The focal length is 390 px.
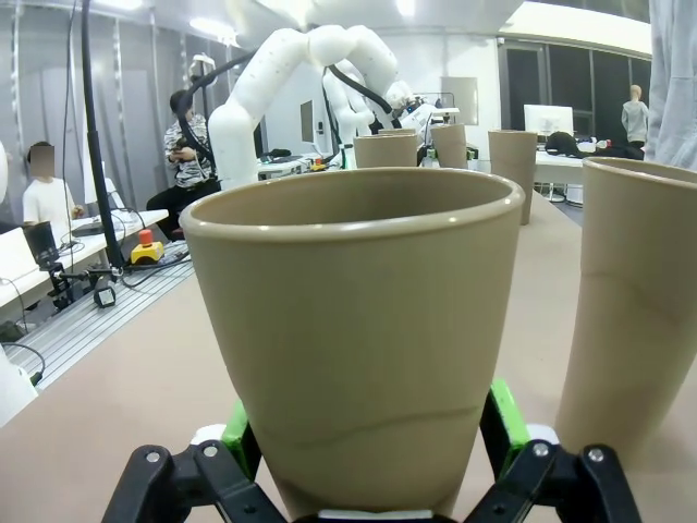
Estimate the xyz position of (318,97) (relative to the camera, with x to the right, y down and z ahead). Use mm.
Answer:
(-251, -1551, 3113)

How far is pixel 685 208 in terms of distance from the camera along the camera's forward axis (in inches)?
4.14

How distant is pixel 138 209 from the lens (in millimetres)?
3810

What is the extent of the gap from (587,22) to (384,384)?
21.597 ft

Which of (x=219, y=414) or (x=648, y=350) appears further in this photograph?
(x=219, y=414)

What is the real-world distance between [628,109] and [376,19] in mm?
3542

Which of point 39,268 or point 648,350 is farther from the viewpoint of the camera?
point 39,268

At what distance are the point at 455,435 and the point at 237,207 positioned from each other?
3.26 inches

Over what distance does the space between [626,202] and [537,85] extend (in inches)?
238.33

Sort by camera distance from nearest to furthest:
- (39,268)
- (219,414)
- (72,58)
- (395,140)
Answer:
(219,414) → (395,140) → (39,268) → (72,58)

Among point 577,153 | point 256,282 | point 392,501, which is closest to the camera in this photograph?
point 256,282

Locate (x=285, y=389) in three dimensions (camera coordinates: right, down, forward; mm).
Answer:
(-12, 21, 73)

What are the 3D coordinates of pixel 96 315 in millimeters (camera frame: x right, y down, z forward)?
(-563, 82, 752)

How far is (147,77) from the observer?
11.756 feet

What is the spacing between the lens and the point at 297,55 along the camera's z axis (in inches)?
35.41

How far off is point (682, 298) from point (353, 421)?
14.3cm

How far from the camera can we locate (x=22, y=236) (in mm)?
751

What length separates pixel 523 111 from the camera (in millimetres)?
4981

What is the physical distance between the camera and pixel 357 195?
12.3cm

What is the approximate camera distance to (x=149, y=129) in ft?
12.476

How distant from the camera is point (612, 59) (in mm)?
4262

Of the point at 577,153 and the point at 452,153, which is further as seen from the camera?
the point at 577,153

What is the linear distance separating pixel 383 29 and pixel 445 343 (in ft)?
20.124
